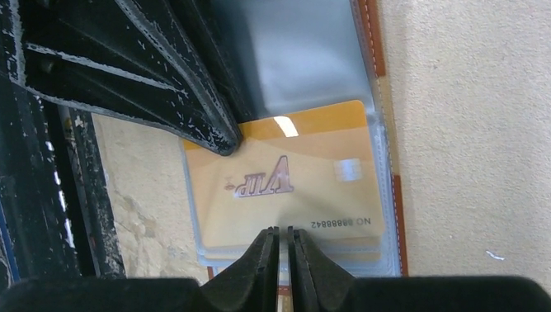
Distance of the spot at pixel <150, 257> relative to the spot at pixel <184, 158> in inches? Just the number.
3.2

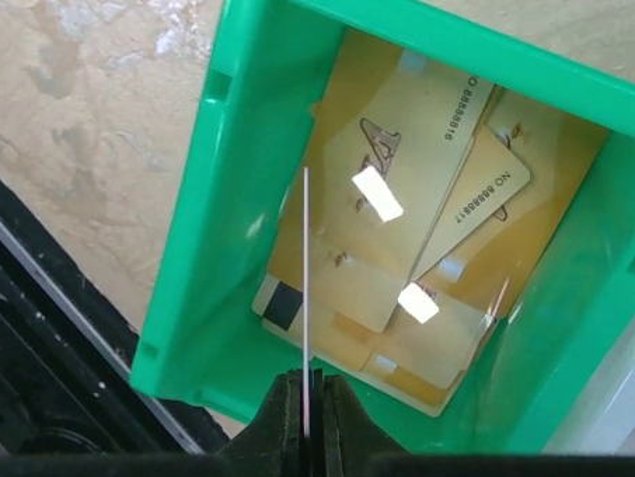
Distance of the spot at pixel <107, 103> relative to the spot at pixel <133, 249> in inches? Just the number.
2.6

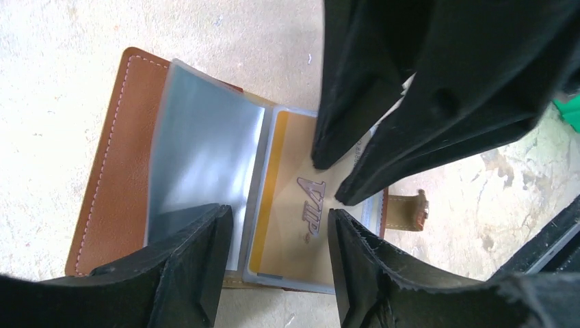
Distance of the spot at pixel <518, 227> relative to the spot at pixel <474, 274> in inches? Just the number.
2.8

